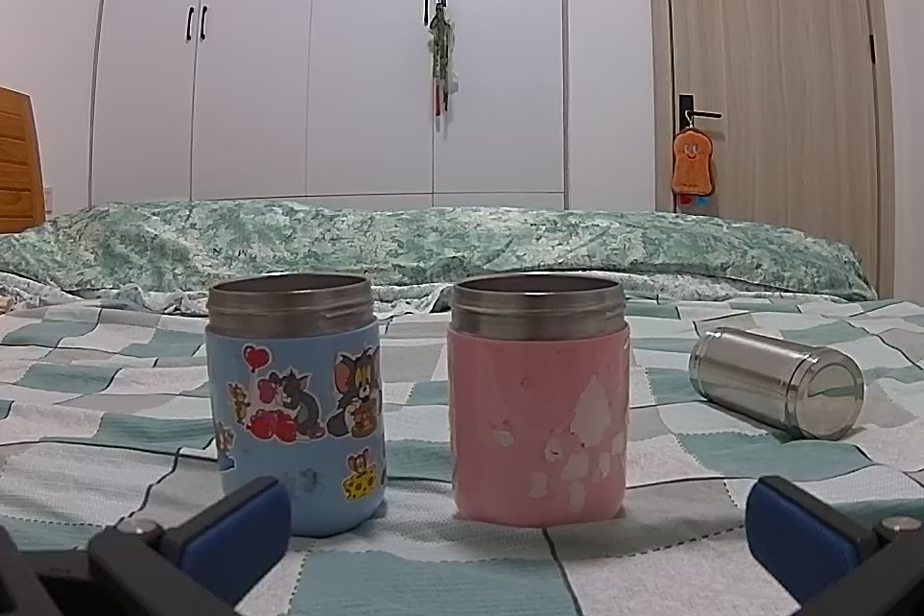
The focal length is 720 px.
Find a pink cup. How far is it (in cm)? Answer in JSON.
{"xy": [540, 400], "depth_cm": 29.0}
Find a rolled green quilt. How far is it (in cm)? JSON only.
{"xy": [428, 241], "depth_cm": 120.6}
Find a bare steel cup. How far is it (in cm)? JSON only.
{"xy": [779, 382], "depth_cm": 46.5}
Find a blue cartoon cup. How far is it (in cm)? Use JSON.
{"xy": [296, 405], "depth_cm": 28.9}
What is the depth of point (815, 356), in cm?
45.1
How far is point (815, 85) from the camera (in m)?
2.347
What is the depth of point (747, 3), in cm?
230.3
